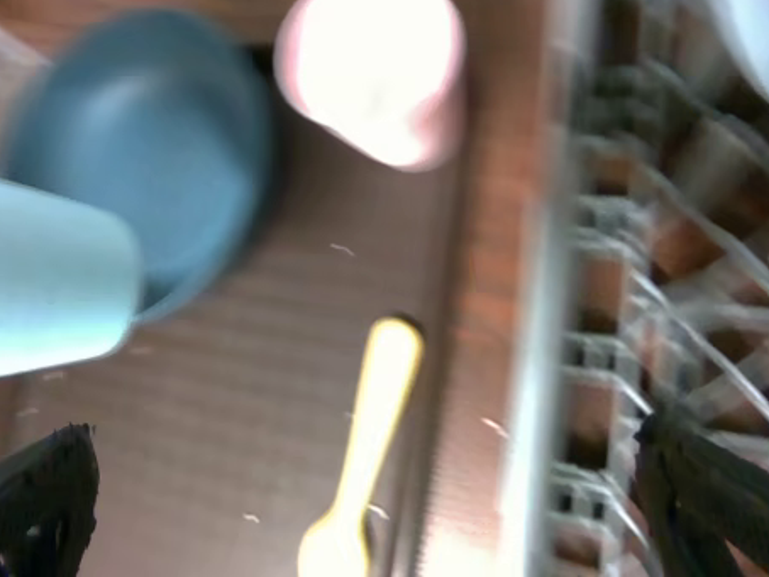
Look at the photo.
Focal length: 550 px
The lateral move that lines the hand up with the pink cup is 0.2 in right.
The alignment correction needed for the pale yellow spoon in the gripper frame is 0.3 in left and 6.8 in down.
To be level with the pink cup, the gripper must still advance 8.6 in.
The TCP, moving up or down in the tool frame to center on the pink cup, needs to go 2.3 in up.
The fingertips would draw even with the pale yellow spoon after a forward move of 5.4 in.
